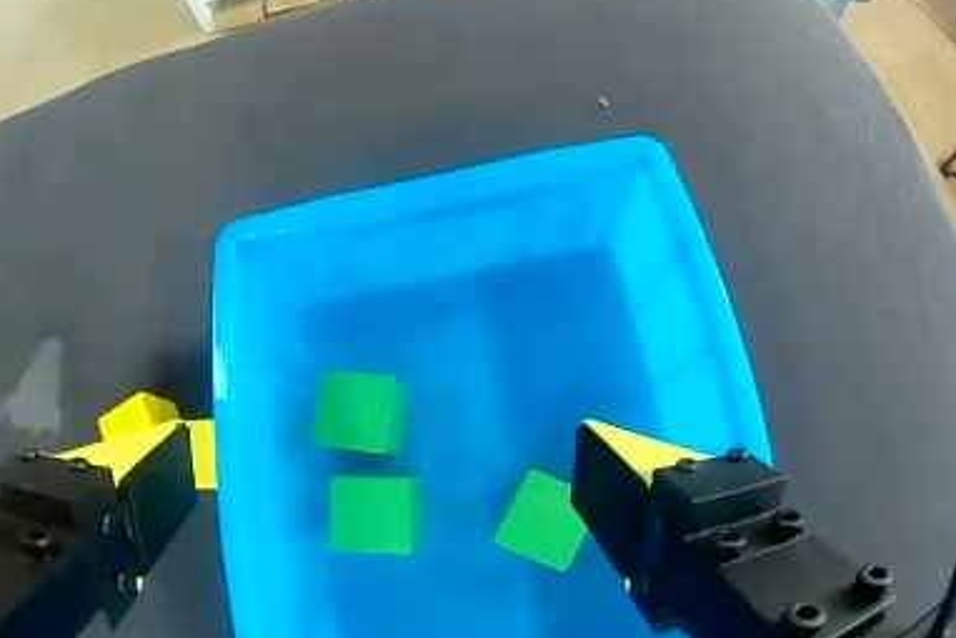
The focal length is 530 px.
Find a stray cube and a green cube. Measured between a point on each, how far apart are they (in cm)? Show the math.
Stray cube: pixel (361, 414), depth: about 18.9 cm
Green cube: pixel (544, 526), depth: about 15.8 cm
Gap in the image plane: about 7.2 cm
Depth gap = 18.9 - 15.8 = 3.1 cm
Distance = sqrt(gap in the image plane^2 + depth gap^2) = sqrt(7.2^2 + 3.1^2) = 7.8 cm
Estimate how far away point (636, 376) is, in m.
0.201
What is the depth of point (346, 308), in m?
0.238
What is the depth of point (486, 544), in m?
0.186
